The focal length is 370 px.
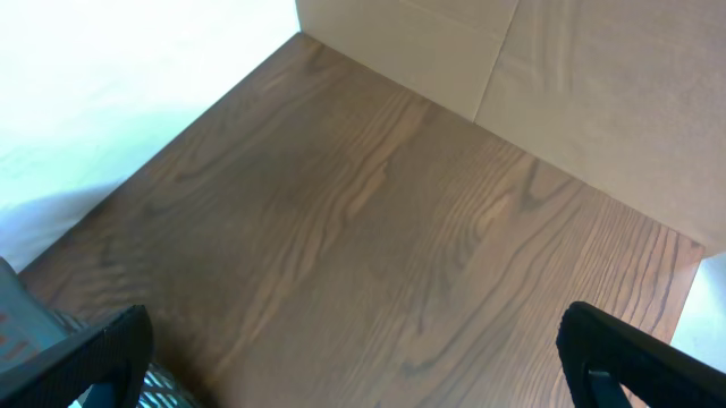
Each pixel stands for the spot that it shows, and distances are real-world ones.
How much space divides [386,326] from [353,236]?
0.14 m

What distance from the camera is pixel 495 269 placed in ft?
1.76

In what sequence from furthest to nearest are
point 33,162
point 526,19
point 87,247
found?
point 87,247 > point 33,162 > point 526,19

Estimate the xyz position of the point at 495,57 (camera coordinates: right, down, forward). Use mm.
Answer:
(193, -207, 522)

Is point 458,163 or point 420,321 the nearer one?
point 420,321

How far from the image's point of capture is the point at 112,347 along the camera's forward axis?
0.259 ft

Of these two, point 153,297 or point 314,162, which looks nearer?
point 153,297

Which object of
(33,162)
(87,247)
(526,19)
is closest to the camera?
(526,19)

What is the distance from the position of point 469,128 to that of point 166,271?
54.5cm

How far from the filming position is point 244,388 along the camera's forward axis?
18.87 inches

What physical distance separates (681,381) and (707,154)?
1.736ft

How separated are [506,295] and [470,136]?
0.27 m

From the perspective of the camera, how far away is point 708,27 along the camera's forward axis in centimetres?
35.0

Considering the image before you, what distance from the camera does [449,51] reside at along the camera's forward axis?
1.852ft

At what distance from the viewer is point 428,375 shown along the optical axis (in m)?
0.48

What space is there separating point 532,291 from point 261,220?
41.9cm

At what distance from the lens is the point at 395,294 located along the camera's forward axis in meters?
0.53

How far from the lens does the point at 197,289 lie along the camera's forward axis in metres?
0.54

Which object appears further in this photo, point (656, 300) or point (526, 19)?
point (656, 300)

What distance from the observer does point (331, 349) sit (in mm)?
496

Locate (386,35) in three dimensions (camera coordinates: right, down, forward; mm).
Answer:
(45, -283, 623)

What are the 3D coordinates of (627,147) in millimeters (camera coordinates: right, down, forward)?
(365, -74, 496)

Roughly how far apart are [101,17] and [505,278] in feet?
2.10
